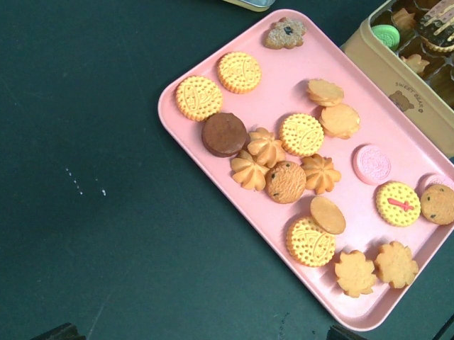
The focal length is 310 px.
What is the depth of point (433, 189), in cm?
32.4
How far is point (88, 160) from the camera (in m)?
0.29
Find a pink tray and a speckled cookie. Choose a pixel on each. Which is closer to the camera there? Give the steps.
Pink tray: at (316, 60), depth ≈ 35.8 cm
Speckled cookie: at (286, 177), depth ≈ 30.1 cm
Comparison: 30.1 < 35.8
Answer: speckled cookie
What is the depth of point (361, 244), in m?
0.31
